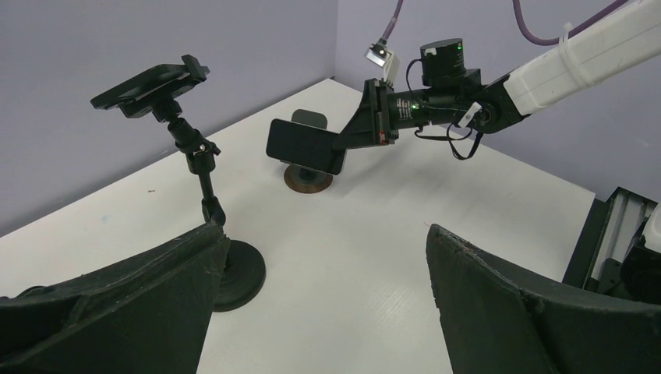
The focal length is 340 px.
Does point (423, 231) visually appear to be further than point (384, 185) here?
No

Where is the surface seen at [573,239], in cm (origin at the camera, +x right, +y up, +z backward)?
(40.9, -8.4, -57.5)

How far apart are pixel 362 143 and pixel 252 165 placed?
25.1cm

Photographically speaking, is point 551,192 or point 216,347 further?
point 551,192

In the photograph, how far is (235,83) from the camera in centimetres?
74.7

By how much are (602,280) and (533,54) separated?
425 mm

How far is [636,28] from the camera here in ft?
1.00

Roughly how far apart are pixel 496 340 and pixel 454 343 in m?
0.03

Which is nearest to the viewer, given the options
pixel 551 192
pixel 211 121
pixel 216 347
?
pixel 216 347

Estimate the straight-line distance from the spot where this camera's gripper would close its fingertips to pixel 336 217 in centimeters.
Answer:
43.5

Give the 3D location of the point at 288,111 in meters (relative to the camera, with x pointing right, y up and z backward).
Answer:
(-0.114, 0.196, -0.830)

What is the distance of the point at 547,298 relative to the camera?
68 millimetres

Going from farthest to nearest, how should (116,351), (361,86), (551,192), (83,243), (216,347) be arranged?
(361,86) → (551,192) → (83,243) → (216,347) → (116,351)

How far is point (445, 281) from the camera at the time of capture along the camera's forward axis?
0.12 meters

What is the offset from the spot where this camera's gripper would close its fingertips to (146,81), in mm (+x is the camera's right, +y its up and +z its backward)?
(-152, 107, -128)

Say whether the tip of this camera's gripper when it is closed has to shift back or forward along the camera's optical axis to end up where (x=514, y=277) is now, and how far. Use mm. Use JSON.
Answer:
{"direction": "back", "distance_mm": 65}

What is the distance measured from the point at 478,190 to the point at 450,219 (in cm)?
10.4

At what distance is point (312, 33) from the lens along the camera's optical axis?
0.85 m

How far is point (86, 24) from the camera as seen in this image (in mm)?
492

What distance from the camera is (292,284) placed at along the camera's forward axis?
48.7 cm

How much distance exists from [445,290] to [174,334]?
9.1cm

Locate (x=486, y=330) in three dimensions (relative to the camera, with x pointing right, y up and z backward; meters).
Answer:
(0.039, -0.036, -0.087)

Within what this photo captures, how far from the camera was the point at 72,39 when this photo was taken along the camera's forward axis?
489 millimetres

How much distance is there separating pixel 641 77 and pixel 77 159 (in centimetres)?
96.5

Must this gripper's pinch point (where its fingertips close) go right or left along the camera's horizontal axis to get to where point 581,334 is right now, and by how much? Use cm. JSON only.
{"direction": "right", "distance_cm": 4.4}

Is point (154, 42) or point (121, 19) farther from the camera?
point (154, 42)

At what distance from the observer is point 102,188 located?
0.63 meters
